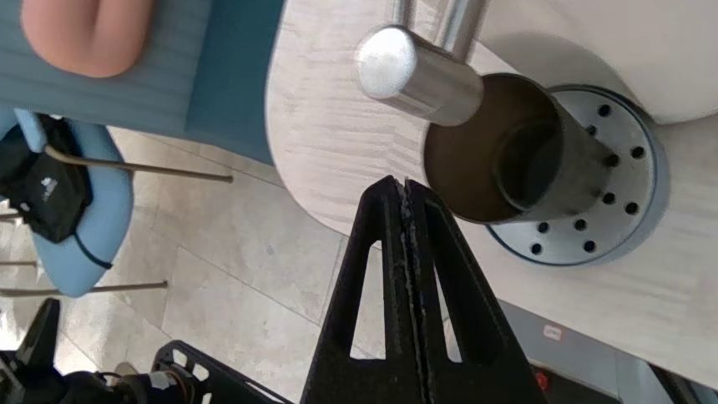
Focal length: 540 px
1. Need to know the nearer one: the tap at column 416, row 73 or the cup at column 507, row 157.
the tap
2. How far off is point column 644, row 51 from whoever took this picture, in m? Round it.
0.24m
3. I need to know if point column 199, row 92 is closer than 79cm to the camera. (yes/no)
no
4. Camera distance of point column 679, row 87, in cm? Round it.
29cm
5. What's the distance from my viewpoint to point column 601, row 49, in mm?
243mm
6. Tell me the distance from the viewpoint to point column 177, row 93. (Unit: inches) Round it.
49in
